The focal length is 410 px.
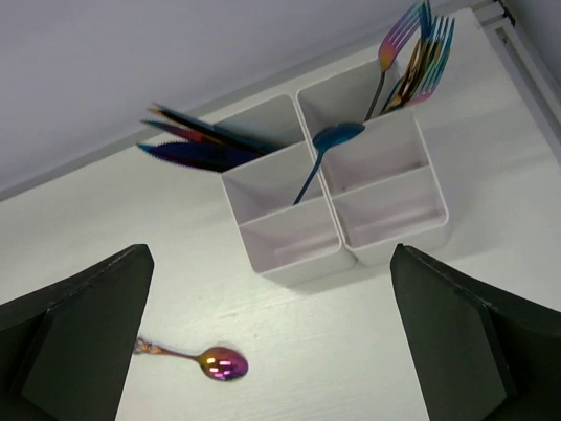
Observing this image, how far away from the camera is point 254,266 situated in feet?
1.34

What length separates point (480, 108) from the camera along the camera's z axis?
45.6 centimetres

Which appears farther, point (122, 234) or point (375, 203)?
point (122, 234)

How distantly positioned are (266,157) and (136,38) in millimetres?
263

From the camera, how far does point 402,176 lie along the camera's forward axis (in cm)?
36.6

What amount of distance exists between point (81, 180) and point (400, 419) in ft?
1.85

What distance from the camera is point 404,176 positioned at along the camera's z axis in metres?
0.37

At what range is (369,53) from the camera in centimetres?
53.6

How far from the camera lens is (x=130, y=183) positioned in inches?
24.15

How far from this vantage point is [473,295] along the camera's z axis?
0.09 metres

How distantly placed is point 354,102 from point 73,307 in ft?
1.19

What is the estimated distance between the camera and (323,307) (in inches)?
17.43

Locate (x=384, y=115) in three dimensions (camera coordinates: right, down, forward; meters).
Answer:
(0.092, -0.084, 0.366)

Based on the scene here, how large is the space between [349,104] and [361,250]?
14.5 cm

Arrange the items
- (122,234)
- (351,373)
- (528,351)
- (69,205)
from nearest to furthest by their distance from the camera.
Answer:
1. (528,351)
2. (351,373)
3. (122,234)
4. (69,205)

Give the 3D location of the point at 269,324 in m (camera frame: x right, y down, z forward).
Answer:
(-0.012, 0.125, 0.458)

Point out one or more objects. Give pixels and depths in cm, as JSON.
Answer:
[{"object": "blue spoon", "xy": [319, 161], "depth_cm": 37.2}]

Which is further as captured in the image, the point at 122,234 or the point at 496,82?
the point at 122,234
